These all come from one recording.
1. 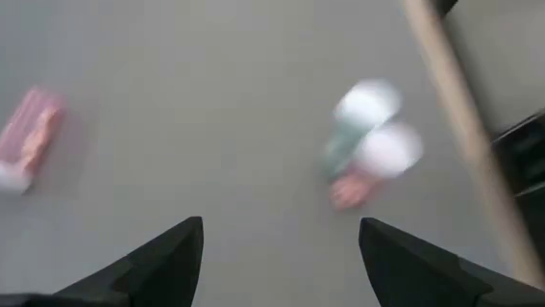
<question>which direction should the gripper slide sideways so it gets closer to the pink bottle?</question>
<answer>left</answer>
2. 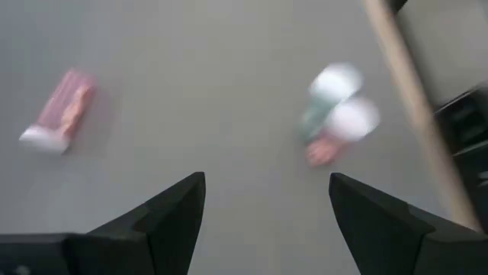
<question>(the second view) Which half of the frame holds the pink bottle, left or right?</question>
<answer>left</answer>
